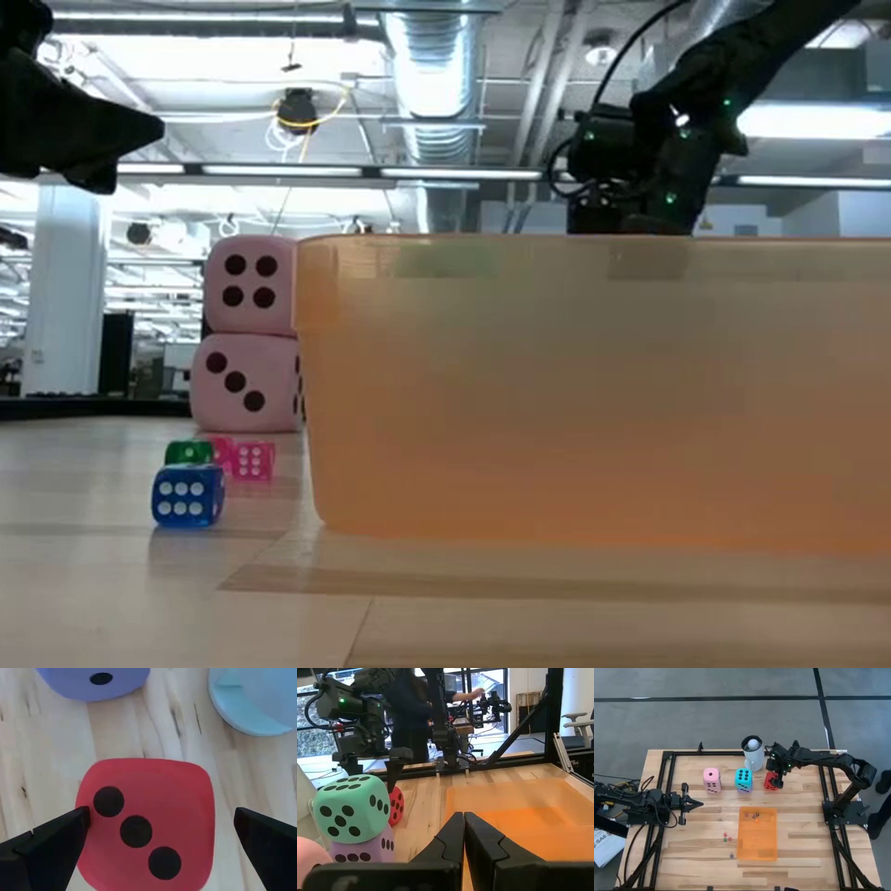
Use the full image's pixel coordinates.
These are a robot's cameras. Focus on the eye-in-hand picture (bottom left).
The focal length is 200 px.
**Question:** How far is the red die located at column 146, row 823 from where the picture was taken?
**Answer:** Roughly 4.2 inches.

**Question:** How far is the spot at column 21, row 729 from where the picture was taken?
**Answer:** Roughly 7.4 inches.

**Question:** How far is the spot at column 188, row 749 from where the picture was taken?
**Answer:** Roughly 7.6 inches.

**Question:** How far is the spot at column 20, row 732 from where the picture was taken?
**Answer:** Roughly 7.4 inches.

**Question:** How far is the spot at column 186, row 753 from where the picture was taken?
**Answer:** Roughly 7.6 inches.

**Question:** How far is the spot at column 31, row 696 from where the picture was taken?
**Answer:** Roughly 7.4 inches.

